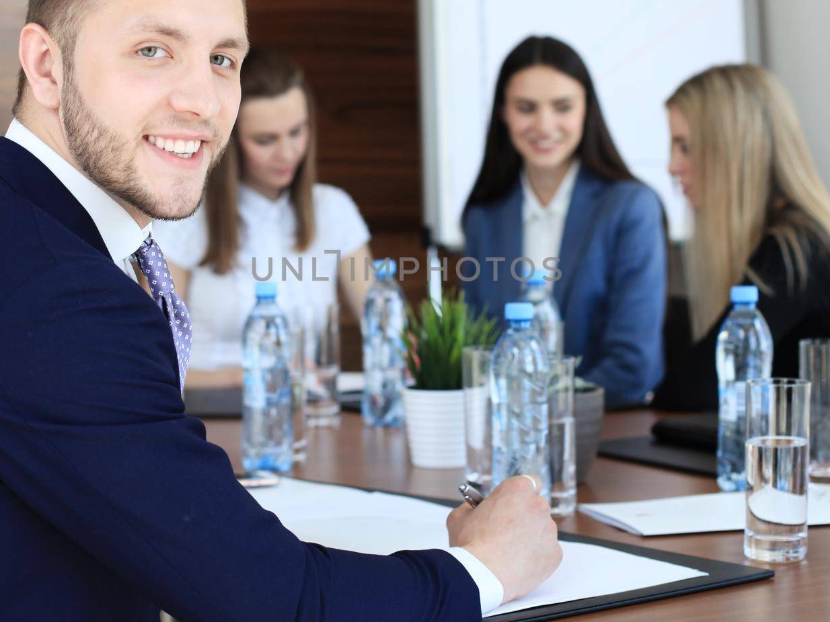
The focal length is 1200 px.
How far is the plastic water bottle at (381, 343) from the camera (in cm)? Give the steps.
Opposite edges: (384, 258), (383, 427)
Real span ≈ 32.9 cm
Span in the image = √((384 − 383)² + (427 − 258)²) = 169 px
Distance = focal length × real span ÷ span in the image = 1200 × 32.9 ÷ 169 = 233.6 cm
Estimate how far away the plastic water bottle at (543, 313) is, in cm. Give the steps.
Opposite edges: (531, 276), (559, 357)
Real span ≈ 16.4 cm
Span in the image = √((559 − 531)² + (357 − 276)²) = 86 px
Distance = focal length × real span ÷ span in the image = 1200 × 16.4 ÷ 86 = 228.8 cm
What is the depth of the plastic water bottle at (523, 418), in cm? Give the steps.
Opposite edges: (514, 302), (549, 509)
Real span ≈ 27.0 cm
Span in the image = √((549 − 514)² + (509 − 302)²) = 210 px
Distance = focal length × real span ÷ span in the image = 1200 × 27.0 ÷ 210 = 154.3 cm
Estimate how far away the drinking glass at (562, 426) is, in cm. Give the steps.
Opposite edges: (562, 356), (562, 516)
Real span ≈ 20.1 cm
Span in the image = 516 − 356 = 160 px
Distance = focal length × real span ÷ span in the image = 1200 × 20.1 ÷ 160 = 150.8 cm
